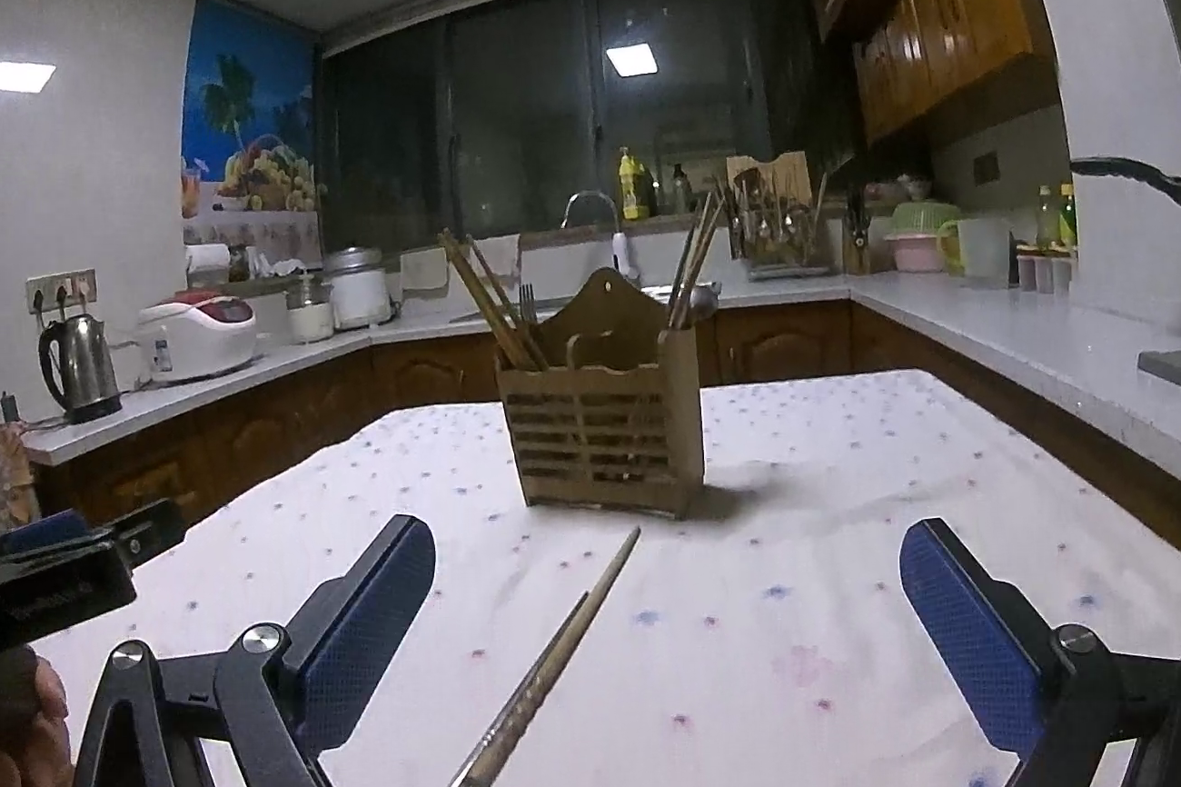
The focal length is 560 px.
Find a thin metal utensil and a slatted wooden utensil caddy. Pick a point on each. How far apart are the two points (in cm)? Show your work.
Thin metal utensil: pixel (488, 757), depth ≈ 18.2 cm
Slatted wooden utensil caddy: pixel (609, 424), depth ≈ 40.7 cm
Offset in the image plane ≈ 12.3 cm
Depth offset = 40.7 - 18.2 = 22.5 cm
Distance = √(offset in the image plane² + depth offset²) = √(12.3² + 22.5²) = 25.6 cm
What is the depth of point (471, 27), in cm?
206.7
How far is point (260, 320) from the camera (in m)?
1.627
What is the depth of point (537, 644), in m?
0.265
